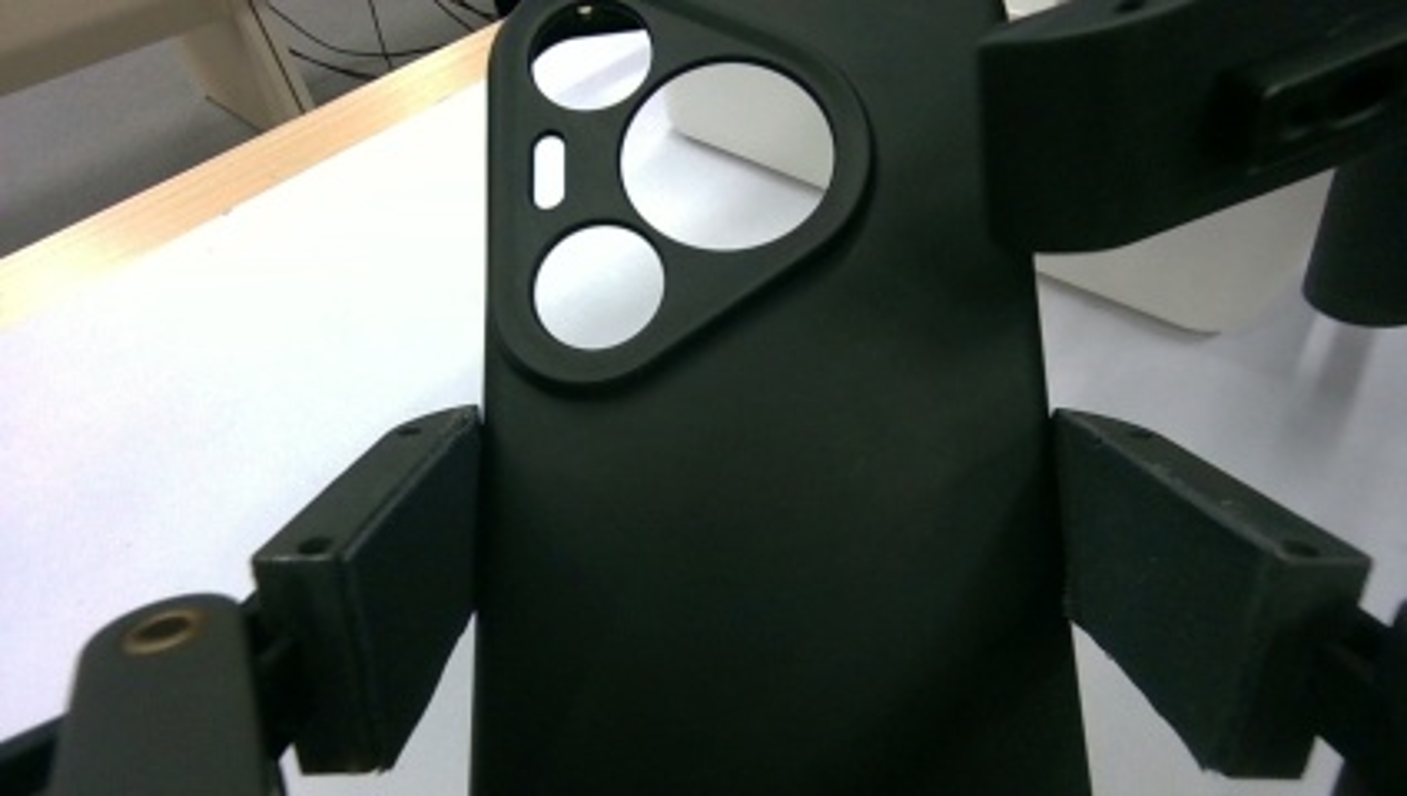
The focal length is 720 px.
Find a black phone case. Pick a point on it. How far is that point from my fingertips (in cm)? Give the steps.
Where the fingertips would meet: pixel (764, 445), depth ~ 11.4 cm
Black phone case: pixel (774, 625), depth ~ 8.2 cm
Forward = object depth - fingertip depth = 8.2 - 11.4 = -3.2 cm
Right of the fingertips ~ -0.1 cm
Down from the fingertips ~ 1.9 cm
Straight-line distance = sqrt(forward**2 + right**2 + down**2) = sqrt((-3.2)**2 + (-0.1)**2 + 1.9**2) = 3.7 cm
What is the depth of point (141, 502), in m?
0.230
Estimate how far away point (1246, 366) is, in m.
0.256
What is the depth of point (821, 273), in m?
0.087
